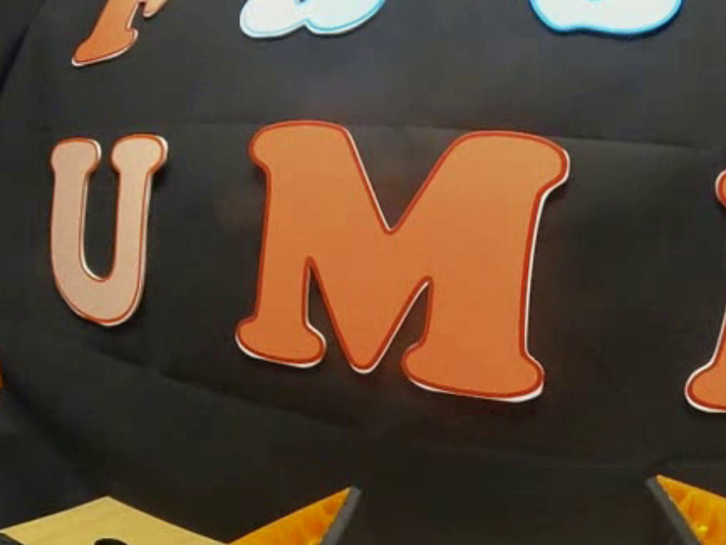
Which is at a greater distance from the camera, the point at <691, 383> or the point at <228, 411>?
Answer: the point at <228, 411>
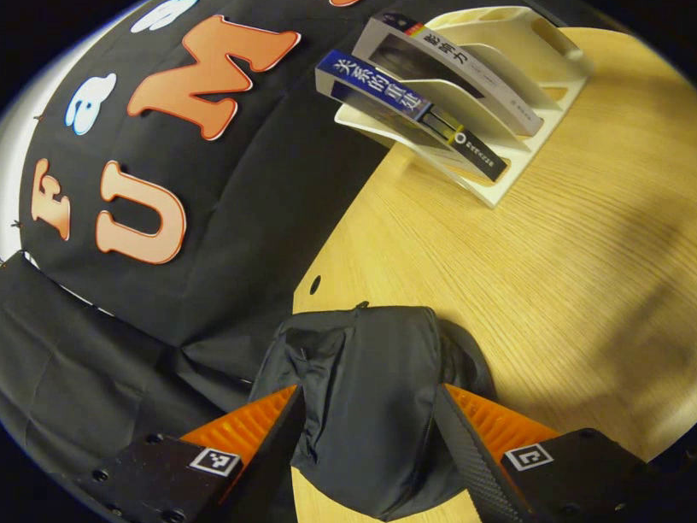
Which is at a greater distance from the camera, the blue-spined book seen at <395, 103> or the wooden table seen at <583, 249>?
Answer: the blue-spined book
